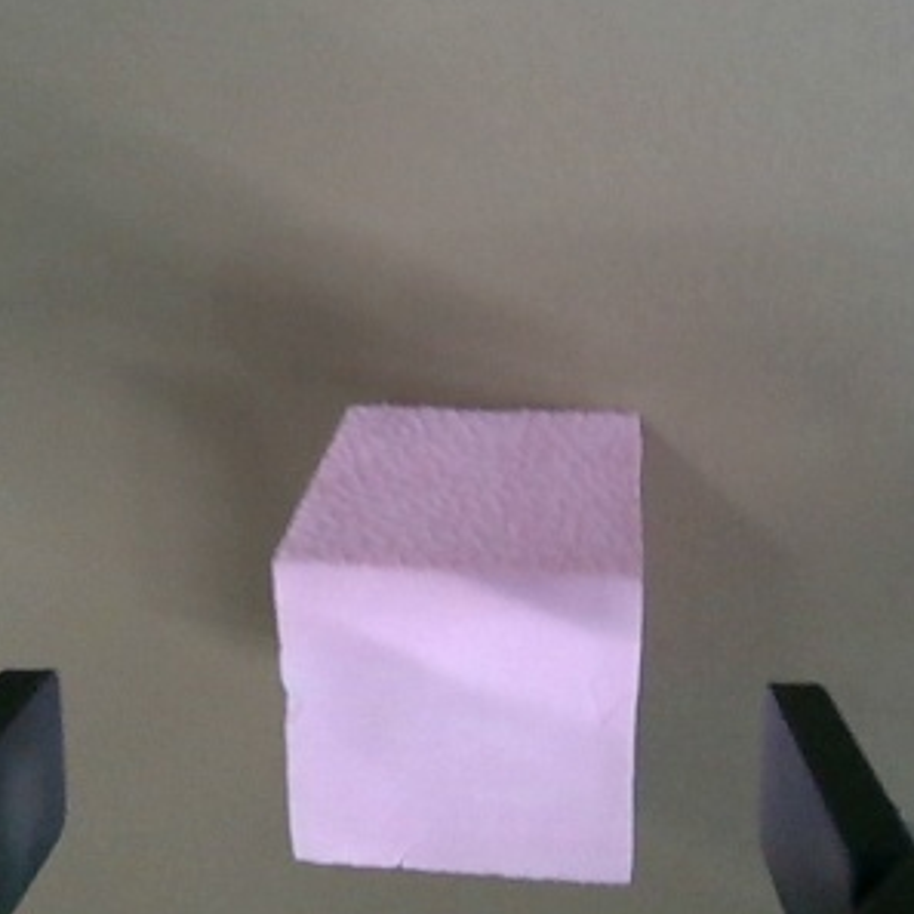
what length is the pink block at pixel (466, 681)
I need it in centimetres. Around 8.1 centimetres.
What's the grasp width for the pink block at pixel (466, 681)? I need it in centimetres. Around 5.7 centimetres.
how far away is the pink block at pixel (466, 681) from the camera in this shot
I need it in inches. Around 7.4 inches.
